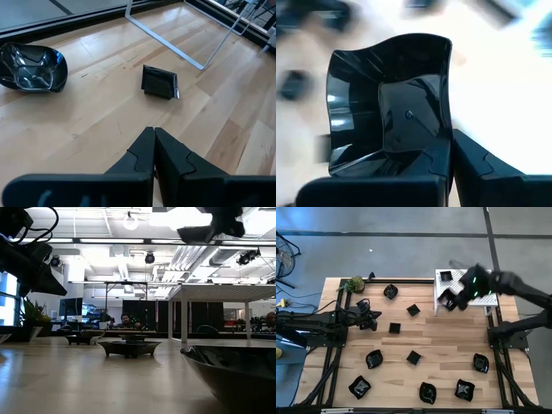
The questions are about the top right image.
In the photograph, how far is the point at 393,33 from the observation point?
1.553 ft

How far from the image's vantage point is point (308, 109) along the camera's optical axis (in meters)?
0.496

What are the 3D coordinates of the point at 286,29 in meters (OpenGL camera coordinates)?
(-0.376, 0.219, -0.590)

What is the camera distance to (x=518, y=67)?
358mm

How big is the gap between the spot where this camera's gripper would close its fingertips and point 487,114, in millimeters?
279

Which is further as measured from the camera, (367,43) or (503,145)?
(367,43)

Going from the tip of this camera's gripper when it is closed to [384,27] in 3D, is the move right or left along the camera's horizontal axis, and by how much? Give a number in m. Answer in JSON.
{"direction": "left", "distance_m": 0.095}

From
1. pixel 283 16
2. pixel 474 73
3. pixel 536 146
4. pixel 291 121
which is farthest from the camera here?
pixel 283 16

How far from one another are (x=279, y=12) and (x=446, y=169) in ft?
2.336

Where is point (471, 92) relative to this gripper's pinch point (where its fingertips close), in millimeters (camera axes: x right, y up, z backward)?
(98, 41, -269)

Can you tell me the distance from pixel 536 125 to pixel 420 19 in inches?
13.96

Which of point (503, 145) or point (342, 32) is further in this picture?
point (342, 32)

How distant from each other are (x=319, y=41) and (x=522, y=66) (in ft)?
1.731

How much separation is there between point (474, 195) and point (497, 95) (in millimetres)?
335

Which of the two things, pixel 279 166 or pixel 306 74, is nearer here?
pixel 279 166

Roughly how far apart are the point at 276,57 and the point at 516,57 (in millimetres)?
644

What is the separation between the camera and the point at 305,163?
0.460m

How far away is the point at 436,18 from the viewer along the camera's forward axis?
44.5 centimetres

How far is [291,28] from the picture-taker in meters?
0.588

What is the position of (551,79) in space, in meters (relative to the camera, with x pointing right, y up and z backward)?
(0.267, 0.047, -0.334)

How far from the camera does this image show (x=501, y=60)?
373mm

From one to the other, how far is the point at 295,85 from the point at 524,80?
55.2 cm

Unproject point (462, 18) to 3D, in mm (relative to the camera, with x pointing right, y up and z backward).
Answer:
(115, 198, -423)

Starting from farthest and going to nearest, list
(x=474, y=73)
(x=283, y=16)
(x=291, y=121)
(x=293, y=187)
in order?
1. (x=283, y=16)
2. (x=291, y=121)
3. (x=293, y=187)
4. (x=474, y=73)

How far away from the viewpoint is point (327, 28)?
54.5 cm

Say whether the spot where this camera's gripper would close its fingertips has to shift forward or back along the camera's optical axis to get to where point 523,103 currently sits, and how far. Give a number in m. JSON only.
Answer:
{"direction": "forward", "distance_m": 0.232}

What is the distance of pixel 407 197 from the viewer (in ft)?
0.118
